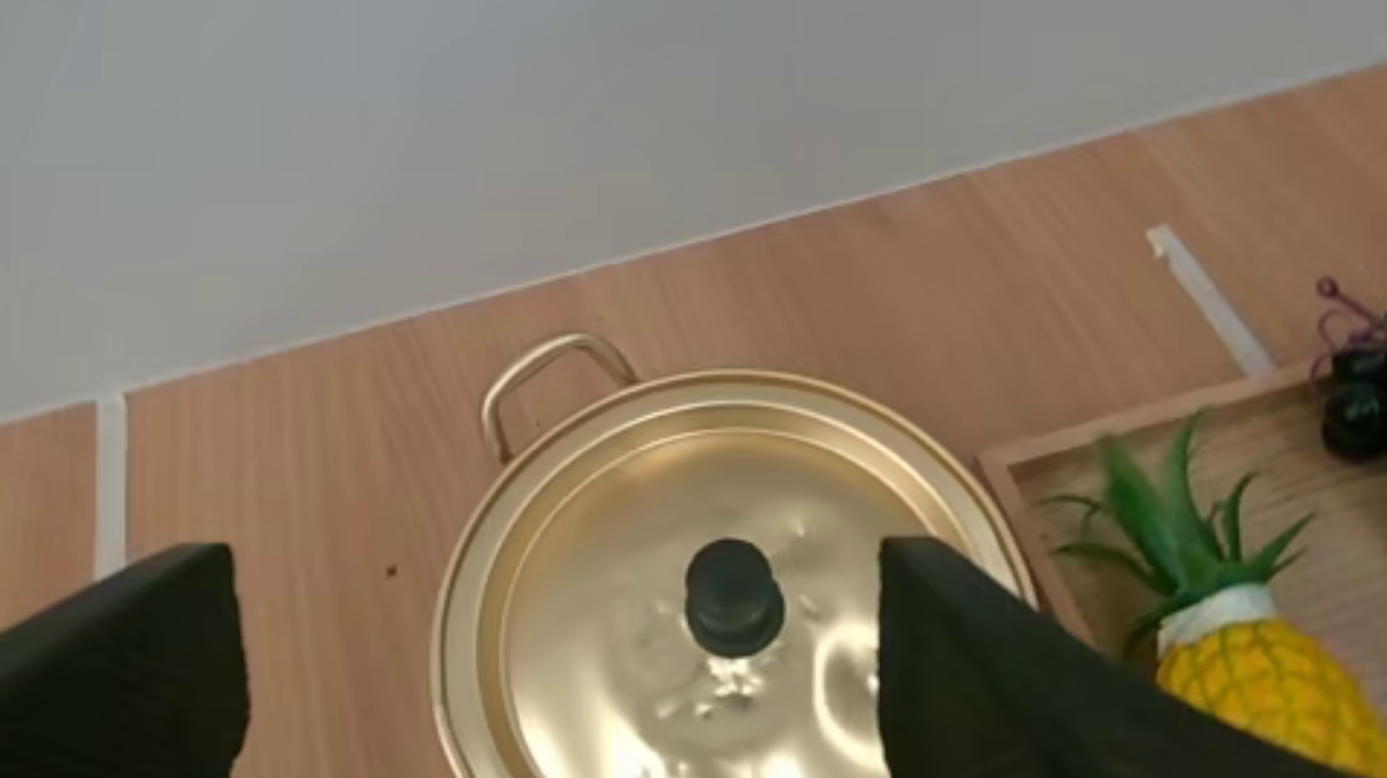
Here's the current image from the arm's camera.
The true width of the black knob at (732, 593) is 24mm.
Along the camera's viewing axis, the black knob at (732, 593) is 297mm out.
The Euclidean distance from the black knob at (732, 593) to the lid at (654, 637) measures 33mm.
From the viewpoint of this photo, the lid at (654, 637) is 316mm away.
